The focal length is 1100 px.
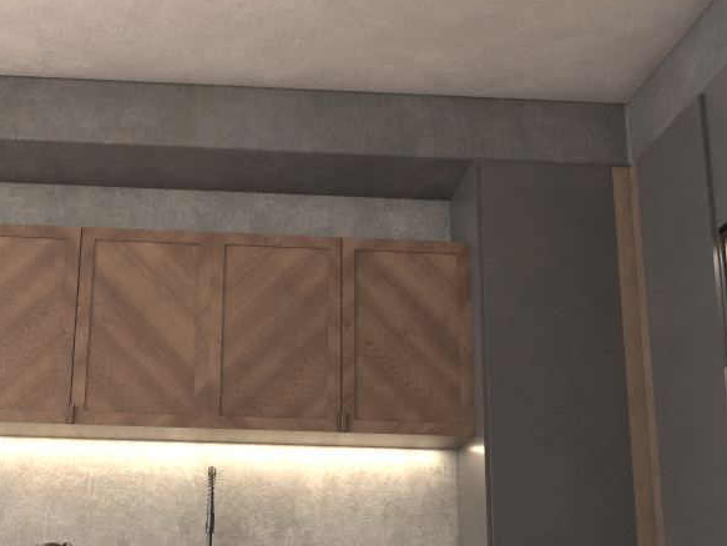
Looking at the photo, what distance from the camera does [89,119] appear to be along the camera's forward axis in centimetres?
470

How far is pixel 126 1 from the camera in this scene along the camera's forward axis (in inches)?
165

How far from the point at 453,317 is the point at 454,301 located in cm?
7

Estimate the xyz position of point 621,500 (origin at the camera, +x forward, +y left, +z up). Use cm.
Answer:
(451, -103, -92)

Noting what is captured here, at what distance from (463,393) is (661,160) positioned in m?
1.24

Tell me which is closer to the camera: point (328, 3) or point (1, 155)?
point (328, 3)

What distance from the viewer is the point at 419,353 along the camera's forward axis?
4748 millimetres

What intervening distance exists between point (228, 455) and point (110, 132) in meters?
1.51

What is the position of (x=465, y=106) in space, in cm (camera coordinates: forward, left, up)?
(499, -45, 73)

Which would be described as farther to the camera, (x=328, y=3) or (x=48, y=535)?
(x=48, y=535)

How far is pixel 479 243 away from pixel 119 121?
64.5 inches

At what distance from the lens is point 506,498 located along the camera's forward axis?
444 cm

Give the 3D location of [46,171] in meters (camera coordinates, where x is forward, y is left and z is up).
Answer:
(4.96, 1.45, 0.47)

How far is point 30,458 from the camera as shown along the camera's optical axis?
4.69 meters

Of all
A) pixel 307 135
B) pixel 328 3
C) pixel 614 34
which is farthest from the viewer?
pixel 307 135

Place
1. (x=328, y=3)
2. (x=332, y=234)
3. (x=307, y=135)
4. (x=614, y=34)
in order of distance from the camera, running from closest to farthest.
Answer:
(x=328, y=3) → (x=614, y=34) → (x=307, y=135) → (x=332, y=234)

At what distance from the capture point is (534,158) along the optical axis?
496cm

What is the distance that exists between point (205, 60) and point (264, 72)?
0.27m

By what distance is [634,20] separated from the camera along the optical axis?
4438mm

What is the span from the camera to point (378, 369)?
4697mm

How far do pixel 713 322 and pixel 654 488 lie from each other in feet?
2.68

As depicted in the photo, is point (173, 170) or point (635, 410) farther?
point (173, 170)

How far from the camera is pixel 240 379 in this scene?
4594mm
